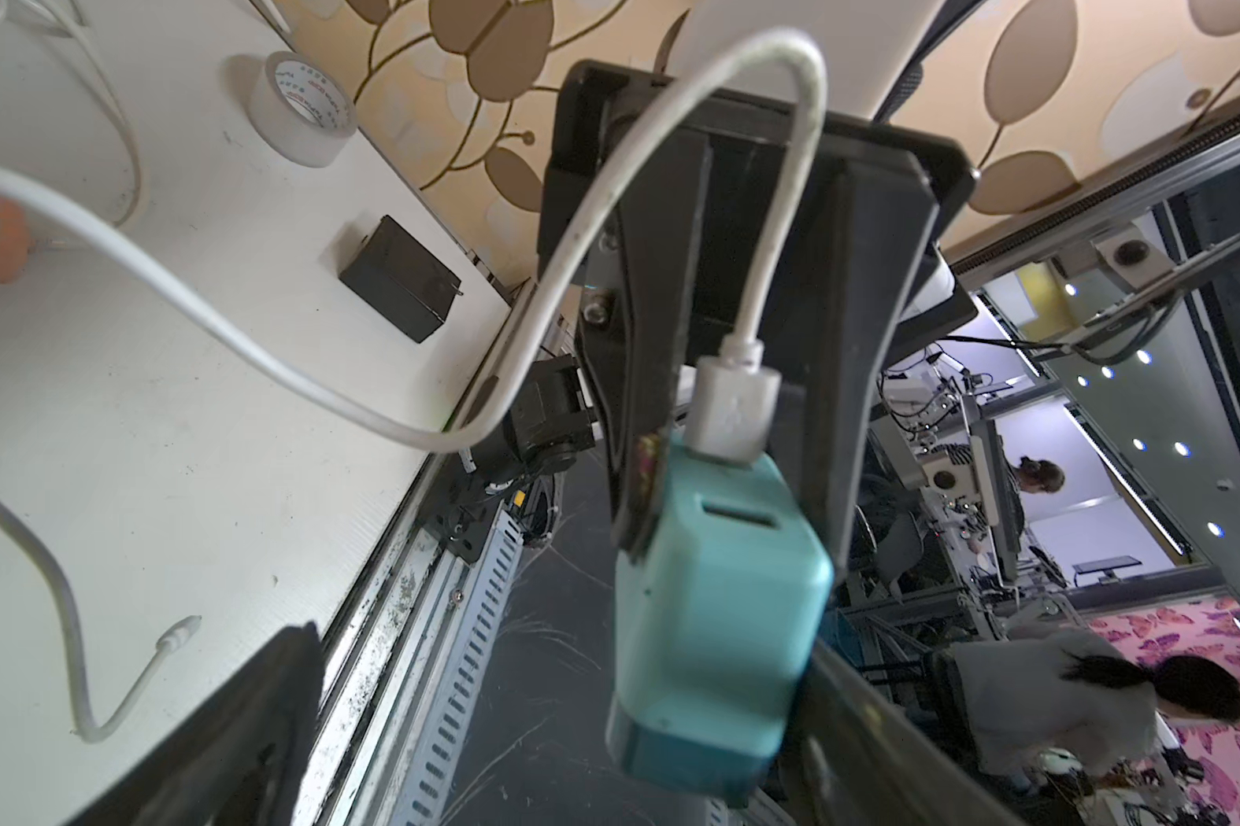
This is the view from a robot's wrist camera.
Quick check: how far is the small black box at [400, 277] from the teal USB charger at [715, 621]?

They're about 0.466 m apart.

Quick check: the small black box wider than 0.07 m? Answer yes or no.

Yes.

